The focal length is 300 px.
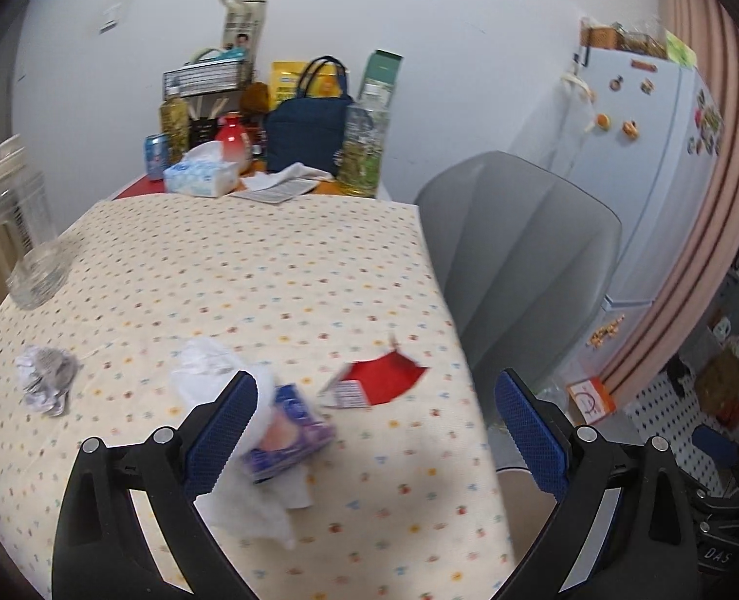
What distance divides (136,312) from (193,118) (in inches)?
26.79

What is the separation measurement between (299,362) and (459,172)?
1.863 feet

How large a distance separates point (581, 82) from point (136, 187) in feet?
4.67

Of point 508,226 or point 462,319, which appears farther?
point 462,319

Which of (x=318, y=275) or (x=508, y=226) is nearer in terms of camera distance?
(x=318, y=275)

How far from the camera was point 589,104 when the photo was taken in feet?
2.18

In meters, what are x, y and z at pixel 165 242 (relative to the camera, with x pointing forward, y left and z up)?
(0.358, 0.298, 0.081)

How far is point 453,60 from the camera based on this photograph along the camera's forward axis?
2.364 ft

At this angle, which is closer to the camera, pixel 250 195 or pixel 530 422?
pixel 530 422

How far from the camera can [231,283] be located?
0.32 metres

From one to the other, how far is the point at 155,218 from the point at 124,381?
0.34 metres

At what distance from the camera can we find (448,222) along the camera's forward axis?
64.7 cm

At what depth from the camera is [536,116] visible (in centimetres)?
83.2

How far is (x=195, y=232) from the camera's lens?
392 millimetres

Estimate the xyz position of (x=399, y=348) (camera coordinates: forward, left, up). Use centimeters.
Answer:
(28.8, -2.9, -4.7)

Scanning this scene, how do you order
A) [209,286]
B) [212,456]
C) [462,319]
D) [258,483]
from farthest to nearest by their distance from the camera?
[462,319]
[209,286]
[258,483]
[212,456]

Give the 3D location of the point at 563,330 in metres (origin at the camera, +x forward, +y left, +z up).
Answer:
(0.412, -0.314, -0.052)

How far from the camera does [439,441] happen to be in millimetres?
216

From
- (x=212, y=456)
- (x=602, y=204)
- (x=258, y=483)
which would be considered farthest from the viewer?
(x=602, y=204)

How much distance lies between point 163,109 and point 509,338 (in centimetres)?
99.2

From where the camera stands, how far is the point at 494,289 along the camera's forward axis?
1.981 ft

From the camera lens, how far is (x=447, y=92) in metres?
0.80

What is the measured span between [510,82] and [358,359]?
108.9 cm
